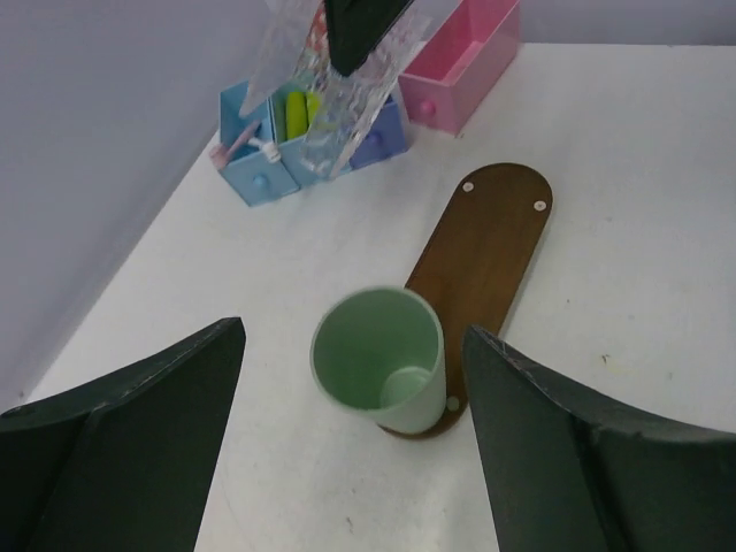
Query: From the mint-green cup seen at column 380, row 362, how far is the point at column 544, row 429? Reply in plain English.
Result: Straight-line distance, the mint-green cup seen at column 380, row 362 to the point at column 544, row 429: 12.1 inches.
Query: Give me the range from the camera to the mint-green cup seen at column 380, row 362. Reply in plain English.
Result: Seen from the camera, the mint-green cup seen at column 380, row 362 lies at a depth of 15.1 inches.
Query: What depth would a depth sensor at the camera report for the point at column 567, row 296? Reply in plain English.
Result: The point at column 567, row 296 appears at a camera distance of 16.8 inches.
Query: how far is the point at column 120, row 211 from the point at column 253, row 59 in real life
Reply in plain English.
Result: The Euclidean distance from the point at column 253, row 59 to the point at column 120, row 211 measures 14.3 inches.
